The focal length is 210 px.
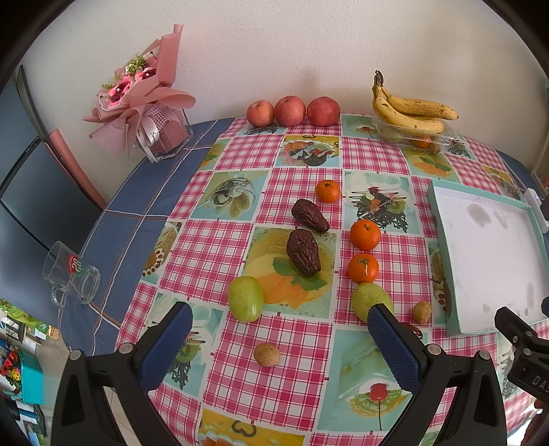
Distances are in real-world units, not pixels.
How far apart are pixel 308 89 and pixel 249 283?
500 mm

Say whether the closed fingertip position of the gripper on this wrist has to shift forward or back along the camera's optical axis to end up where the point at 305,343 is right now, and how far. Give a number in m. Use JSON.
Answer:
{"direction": "forward", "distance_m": 0.076}

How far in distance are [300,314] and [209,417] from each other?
6.51 inches

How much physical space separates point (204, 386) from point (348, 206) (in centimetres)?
30.6

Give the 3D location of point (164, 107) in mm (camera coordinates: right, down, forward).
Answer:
(-259, -306, 359)

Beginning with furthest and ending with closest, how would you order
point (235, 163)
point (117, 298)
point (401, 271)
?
point (235, 163), point (117, 298), point (401, 271)

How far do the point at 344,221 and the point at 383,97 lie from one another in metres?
0.285

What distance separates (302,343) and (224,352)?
89 mm

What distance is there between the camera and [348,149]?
364 mm

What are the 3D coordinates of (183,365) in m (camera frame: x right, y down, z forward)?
(-0.115, 0.150, 0.204)

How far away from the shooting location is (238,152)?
1.357 feet

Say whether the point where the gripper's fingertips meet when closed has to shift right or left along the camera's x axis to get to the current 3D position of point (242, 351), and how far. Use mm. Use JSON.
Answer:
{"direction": "left", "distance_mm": 40}

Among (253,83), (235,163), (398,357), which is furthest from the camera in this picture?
(253,83)

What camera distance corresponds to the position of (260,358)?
0.609 feet

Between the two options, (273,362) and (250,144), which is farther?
(250,144)

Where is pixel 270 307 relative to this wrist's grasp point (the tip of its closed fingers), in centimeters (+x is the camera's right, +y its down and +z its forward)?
(-0.8, 4.2, 10.6)

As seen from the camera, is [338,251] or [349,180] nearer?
[338,251]

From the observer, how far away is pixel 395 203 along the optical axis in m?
0.285

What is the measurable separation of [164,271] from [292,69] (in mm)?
532

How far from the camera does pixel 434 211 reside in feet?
0.809

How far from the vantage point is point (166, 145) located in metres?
0.452

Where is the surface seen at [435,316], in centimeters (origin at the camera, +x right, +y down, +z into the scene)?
(18.9, 8.9, 19.0)

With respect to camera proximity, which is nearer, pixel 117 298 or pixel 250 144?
pixel 117 298

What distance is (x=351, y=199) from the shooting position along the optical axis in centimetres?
30.4

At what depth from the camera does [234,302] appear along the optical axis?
21.1 centimetres

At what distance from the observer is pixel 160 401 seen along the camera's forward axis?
17.7cm

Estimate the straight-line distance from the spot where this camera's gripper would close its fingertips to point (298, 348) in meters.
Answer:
0.111
